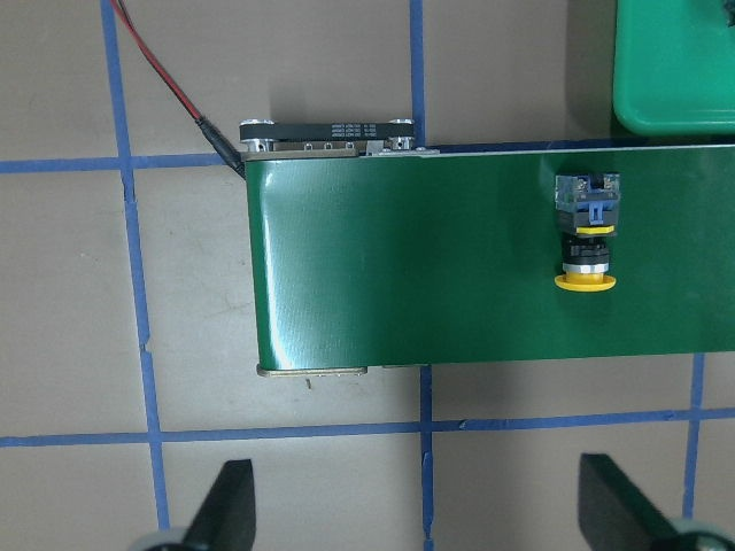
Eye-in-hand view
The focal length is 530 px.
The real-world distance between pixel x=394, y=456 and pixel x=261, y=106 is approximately 31.9 cm.
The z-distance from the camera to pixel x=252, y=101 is 42.2 cm.
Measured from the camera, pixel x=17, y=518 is 48.1 cm away.
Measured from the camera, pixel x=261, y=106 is 42.2 cm away.
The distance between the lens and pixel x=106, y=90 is 41.9 cm.
